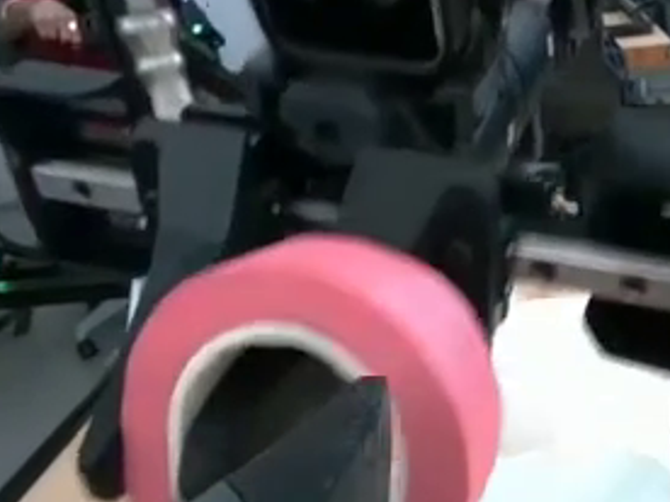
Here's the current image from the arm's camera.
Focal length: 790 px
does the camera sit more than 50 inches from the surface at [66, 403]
Yes
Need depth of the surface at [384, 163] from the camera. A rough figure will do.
6 inches
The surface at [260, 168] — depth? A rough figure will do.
6 inches
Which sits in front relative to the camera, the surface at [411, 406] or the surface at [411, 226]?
The surface at [411, 406]
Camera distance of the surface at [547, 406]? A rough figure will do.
14 inches
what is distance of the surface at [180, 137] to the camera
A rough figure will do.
6 inches
